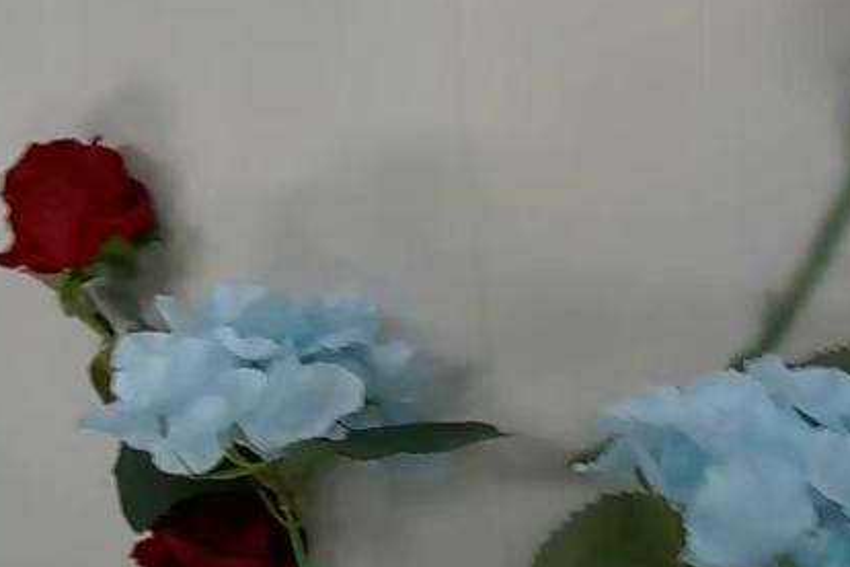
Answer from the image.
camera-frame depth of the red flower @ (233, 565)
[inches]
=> 15.8 in from the camera.
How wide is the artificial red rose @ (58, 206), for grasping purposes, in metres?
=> Something like 0.079 m.
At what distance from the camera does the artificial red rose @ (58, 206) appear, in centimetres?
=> Looks like 41.4 cm.
